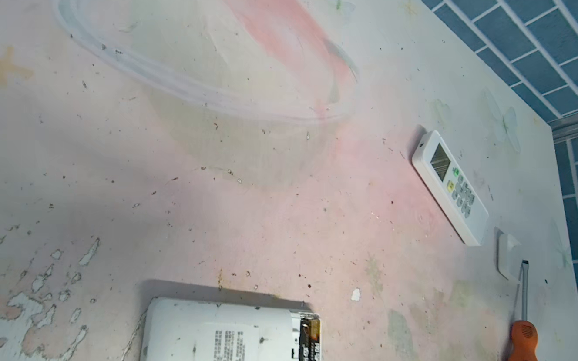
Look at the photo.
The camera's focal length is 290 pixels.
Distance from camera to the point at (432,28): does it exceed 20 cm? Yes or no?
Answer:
Yes.
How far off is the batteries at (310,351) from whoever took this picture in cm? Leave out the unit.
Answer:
20.3
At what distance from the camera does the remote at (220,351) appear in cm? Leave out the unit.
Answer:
15.8
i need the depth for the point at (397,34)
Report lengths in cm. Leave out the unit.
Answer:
42.3
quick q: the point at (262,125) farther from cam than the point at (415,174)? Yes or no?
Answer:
No.
